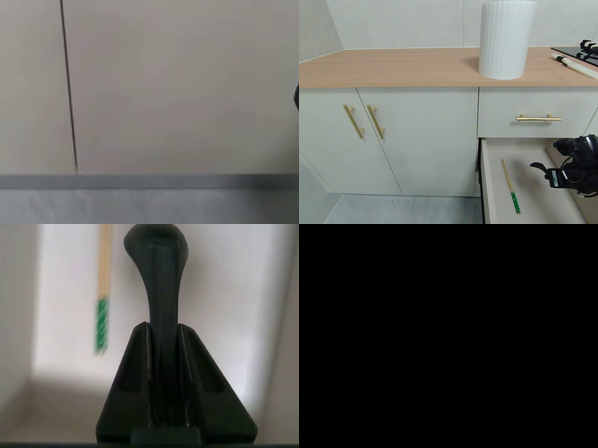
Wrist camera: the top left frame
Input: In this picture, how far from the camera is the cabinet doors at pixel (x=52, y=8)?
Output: 57.4 centimeters
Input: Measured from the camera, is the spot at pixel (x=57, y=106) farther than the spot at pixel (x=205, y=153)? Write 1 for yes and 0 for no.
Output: 0
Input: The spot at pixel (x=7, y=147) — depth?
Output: 76.5 centimeters
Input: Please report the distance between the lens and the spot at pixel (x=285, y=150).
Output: 82.7 centimeters
